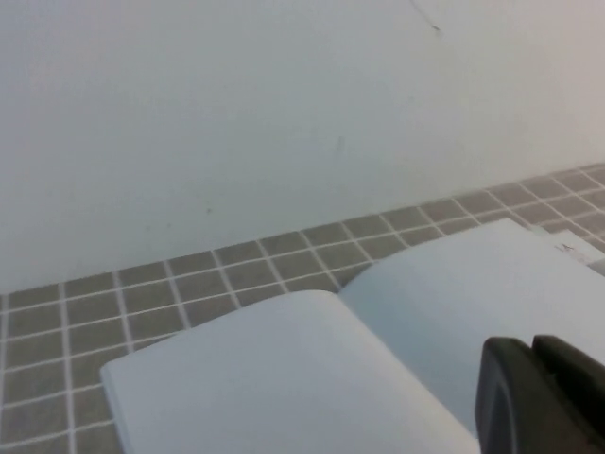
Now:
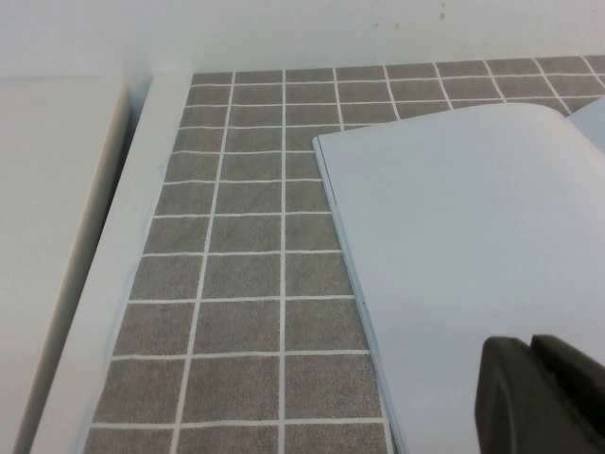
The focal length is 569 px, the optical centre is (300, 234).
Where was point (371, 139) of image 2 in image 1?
[162, 355]
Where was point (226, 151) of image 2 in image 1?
[4, 404]
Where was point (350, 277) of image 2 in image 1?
out of view
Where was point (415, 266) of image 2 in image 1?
out of view
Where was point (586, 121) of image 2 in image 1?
[352, 296]
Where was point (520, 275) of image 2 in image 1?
out of view
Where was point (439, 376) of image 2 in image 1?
out of view
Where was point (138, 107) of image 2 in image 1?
out of view
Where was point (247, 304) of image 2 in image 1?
out of view
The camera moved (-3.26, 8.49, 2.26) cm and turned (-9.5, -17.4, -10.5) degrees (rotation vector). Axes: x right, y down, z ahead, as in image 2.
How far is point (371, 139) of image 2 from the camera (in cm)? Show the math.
Same point in image 1: (162, 355)
Lens distortion: small
Without the rotation = (162, 355) rotated by (9.5, 17.4, 10.5) degrees = (328, 246)
Shift in y = 246 - 139 = 107 px
Pixels from centre = 246 - 234 = 12 px
Depth = (focal length × move down - pixels from centre × move ahead) / shift = (569 × 8.49 - 12 × 2.26) / 107 = (4830.81 - 27.12) / 107 = 4803.69 / 107 = 44.9 cm
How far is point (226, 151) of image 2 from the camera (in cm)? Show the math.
Same point in image 1: (4, 404)
Lens distortion: small
Without the rotation = (4, 404) rotated by (9.5, 17.4, 10.5) degrees = (189, 259)
Shift in y = 259 - 151 = 108 px
Pixels from centre = 259 - 234 = 25 px
Depth = (focal length × move down - pixels from centre × move ahead) / shift = (569 × 8.49 - 25 × 2.26) / 108 = (4830.81 - 56.5) / 108 = 4774.31 / 108 = 44.2 cm
